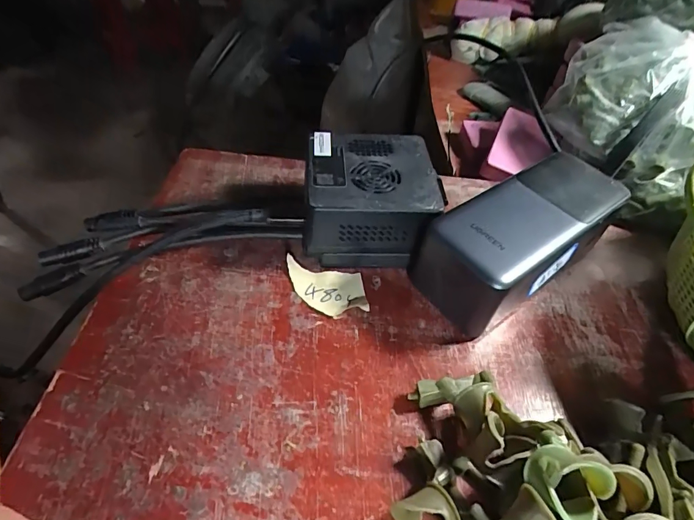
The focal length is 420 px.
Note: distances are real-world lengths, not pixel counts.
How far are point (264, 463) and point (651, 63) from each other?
0.349 metres

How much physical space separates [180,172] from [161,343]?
0.466 feet

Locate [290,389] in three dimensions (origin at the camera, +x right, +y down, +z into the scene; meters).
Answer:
(-0.028, 0.063, 0.208)

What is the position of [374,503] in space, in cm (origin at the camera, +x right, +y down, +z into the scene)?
(1.2, 10.3, 17.9)

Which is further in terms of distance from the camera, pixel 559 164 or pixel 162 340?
pixel 559 164

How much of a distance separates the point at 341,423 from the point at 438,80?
16.35 inches

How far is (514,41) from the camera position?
1.661ft

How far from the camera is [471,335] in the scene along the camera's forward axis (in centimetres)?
23.5

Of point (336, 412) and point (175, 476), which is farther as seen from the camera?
point (336, 412)

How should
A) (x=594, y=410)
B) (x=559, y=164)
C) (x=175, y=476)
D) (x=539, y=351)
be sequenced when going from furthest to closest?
(x=559, y=164), (x=539, y=351), (x=594, y=410), (x=175, y=476)

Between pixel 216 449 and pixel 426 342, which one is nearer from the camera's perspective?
pixel 216 449

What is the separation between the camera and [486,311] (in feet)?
0.719

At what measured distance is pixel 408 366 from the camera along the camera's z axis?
222mm

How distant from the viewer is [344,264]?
0.261 meters

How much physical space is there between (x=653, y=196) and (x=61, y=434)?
373 mm

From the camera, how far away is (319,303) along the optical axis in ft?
0.800

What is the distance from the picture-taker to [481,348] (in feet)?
0.767

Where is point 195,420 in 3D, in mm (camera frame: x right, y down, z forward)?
(-70, 74, 195)

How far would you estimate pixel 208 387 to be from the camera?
0.678ft

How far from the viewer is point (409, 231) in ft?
0.795

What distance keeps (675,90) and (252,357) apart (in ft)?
1.028

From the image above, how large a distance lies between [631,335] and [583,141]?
0.470 ft

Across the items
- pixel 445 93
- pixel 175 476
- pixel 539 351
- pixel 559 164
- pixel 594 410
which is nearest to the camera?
pixel 175 476
